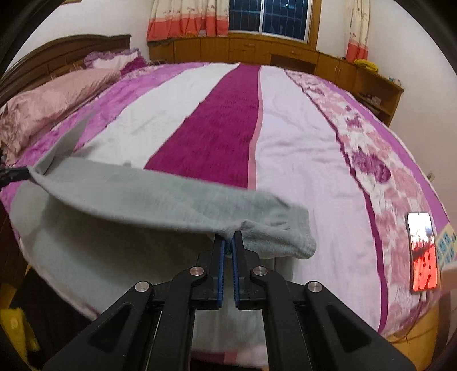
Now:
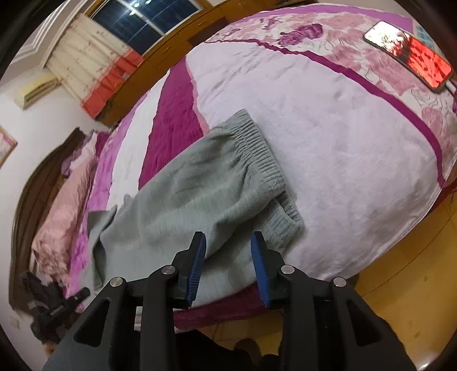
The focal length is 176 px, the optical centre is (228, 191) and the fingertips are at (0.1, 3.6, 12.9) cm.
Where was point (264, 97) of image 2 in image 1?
[317, 209]
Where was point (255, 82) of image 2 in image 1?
[316, 181]
